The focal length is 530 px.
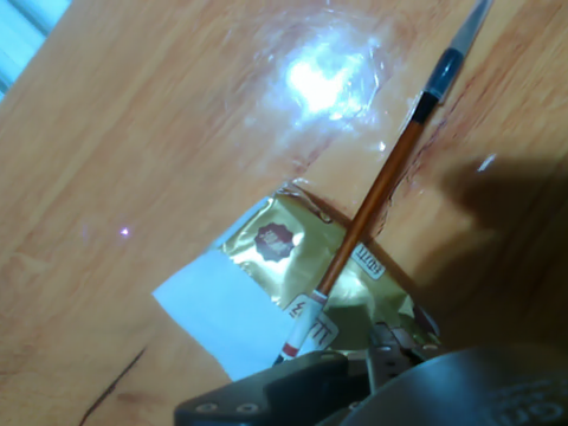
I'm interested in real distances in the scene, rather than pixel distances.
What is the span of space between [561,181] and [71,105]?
282mm

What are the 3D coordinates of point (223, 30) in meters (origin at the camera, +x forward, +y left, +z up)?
(0.303, 0.034, 0.103)

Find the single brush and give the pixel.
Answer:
(368, 219)

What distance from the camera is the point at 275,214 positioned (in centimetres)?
25.9

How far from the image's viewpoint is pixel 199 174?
1.042ft

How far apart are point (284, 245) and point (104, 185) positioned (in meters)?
0.133

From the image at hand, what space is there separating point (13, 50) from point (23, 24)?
1.7 cm

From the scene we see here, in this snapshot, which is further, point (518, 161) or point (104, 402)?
point (104, 402)

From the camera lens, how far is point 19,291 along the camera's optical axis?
1.145 ft

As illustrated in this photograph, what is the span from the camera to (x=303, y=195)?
0.961 ft

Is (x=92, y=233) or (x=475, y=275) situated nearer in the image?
(x=475, y=275)

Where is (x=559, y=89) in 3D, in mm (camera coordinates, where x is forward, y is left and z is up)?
(277, -143, 64)

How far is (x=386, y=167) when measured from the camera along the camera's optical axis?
26.6 cm

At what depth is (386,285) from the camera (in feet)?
0.866

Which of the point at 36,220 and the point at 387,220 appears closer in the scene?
the point at 387,220

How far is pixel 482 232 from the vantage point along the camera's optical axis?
295mm

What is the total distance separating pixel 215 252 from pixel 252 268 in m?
0.020

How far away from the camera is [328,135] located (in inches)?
11.86
